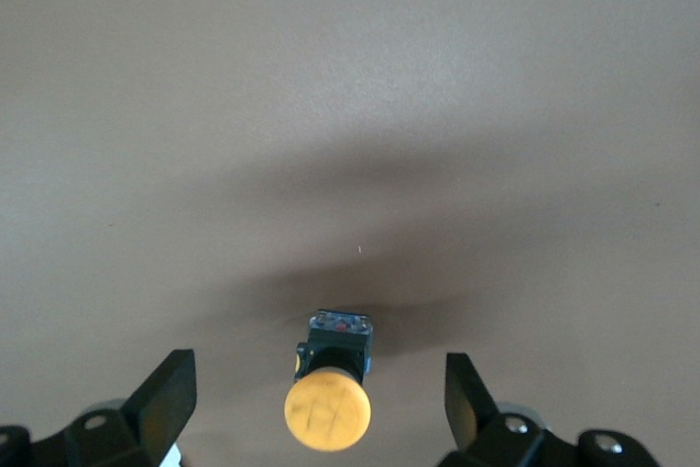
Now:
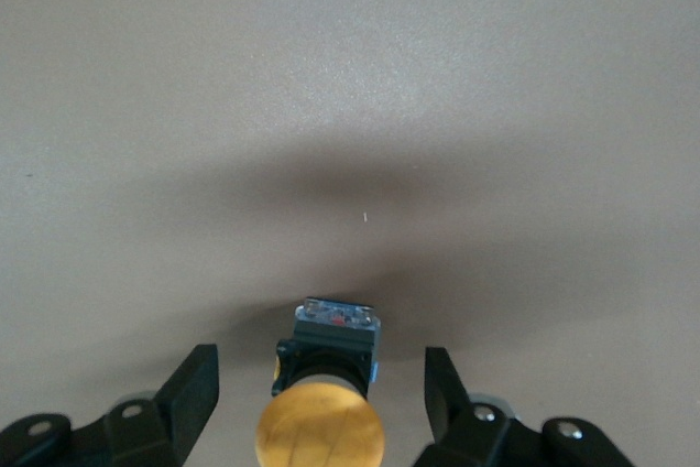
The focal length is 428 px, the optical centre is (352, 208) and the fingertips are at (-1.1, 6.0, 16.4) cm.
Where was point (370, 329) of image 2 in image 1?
[365, 334]
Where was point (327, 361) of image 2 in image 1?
[332, 357]
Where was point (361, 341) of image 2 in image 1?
[358, 343]
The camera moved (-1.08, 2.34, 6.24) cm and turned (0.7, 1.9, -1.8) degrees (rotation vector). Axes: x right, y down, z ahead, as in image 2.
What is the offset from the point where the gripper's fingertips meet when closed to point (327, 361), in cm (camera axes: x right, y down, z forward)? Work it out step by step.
In image 1: (332, 357)
Lens distortion: small
Corrected for the turn = (332, 357) rotated by (-0.7, -1.9, 1.8) degrees = (313, 362)
Disparity in x = 313 − 327 = -14 px
Pixels from centre = 313 − 352 = -39 px
Depth = (focal length × move right − pixels from centre × move ahead) ÷ disparity = (428 × (-1.08) − (-39) × 6.24) ÷ (-14) = (-462.24 − (-243.36)) ÷ (-14) = -218.88 ÷ (-14) = 15.6 cm
Right of the camera = (x − centre x) × depth ÷ focal length = (327 − 352) × 15.6 ÷ 428 = -0.9 cm
Down from the camera = (y − centre y) × depth ÷ focal length = (361 − 208) × 15.6 ÷ 428 = 5.6 cm
From the fingertips = (right, down, depth) − fingertips = (-0.9, 5.6, 15.6) − (-1.1, 6.0, 16.4) = (0.2, -0.4, -0.8) cm
Would the fingertips close on that exact spot? yes
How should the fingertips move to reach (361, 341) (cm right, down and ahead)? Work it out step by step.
In image 1: (358, 343)
Lens distortion: small
Corrected for the turn = (358, 343) rotated by (-0.7, -1.9, 1.8) degrees = (339, 349)
Disparity in x = 339 − 361 = -22 px
Pixels from centre = 339 − 352 = -13 px
Depth = (focal length × move right − pixels from centre × move ahead) ÷ disparity = (428 × (-1.08) − (-13) × 6.24) ÷ (-22) = (-462.24 − (-81.12)) ÷ (-22) = -381.12 ÷ (-22) = 17.3 cm
Right of the camera = (x − centre x) × depth ÷ focal length = (361 − 352) × 17.3 ÷ 428 = 0.4 cm
Down from the camera = (y − centre y) × depth ÷ focal length = (341 − 208) × 17.3 ÷ 428 = 5.4 cm
From the fingertips = (right, down, depth) − fingertips = (0.4, 5.4, 17.3) − (-1.1, 6.0, 16.4) = (1.5, -0.6, 0.9) cm
Would the fingertips close on that exact spot? maybe
